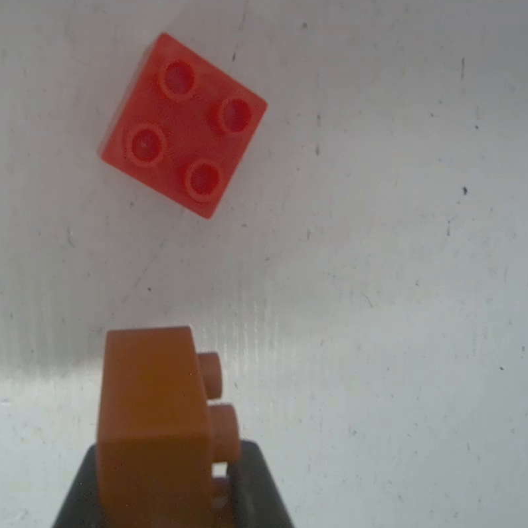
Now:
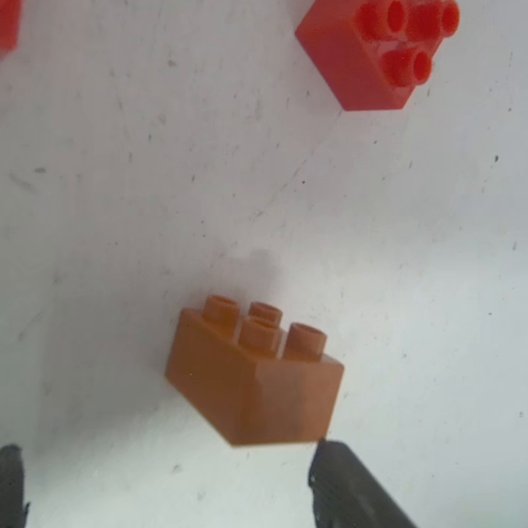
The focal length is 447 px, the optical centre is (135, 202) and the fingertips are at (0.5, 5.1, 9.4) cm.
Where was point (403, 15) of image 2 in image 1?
[158, 140]
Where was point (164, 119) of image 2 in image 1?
out of view
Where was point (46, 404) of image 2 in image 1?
out of view
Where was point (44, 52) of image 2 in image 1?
out of view
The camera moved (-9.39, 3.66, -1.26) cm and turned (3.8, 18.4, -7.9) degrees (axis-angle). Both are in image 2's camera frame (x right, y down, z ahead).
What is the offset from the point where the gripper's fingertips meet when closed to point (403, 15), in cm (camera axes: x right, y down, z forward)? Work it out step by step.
Match in image 1: (158, 140)
Lens distortion: small
Corrected for the turn = (158, 140) rotated by (-3.8, -18.4, 7.9) degrees = (19, 162)
Disparity in x = 19 - 403 = -384 px
Pixels from centre = 19 - 135 = -116 px
Depth = (focal length · move right - pixels from centre · move ahead) / disparity = (447 · (-9.39) - (-116) · (-1.26)) / (-384) = (-4197.33 - 146.16) / (-384) = -4343.49 / (-384) = 11.3 cm
Right of the camera ≈ 6.8 cm
Down from the camera ≈ -4.4 cm
From the fingertips = (right, down, depth) - fingertips = (6.8, -4.4, 11.3) - (0.5, 5.1, 9.4) = (6.3, -9.5, 1.9) cm
If I closed now, would that point be between the fingertips? no
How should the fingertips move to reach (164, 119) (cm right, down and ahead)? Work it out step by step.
Match in image 1: out of view, so can't triangulate
Depth by eye ≈ 11.4 cm
Right of the camera = (x - centre x) · depth / focal length = (164 - 135) · 11.4 / 447 = 0.7 cm
Down from the camera = (y - centre y) · depth / focal length = (119 - 202) · 11.4 / 447 = -2.1 cm
From the fingertips = (right, down, depth) - fingertips = (0.7, -2.1, 11.4) - (0.5, 5.1, 9.4) = (0.2, -7.2, 2.0) cm
If I closed now, would that point be between the fingertips? no
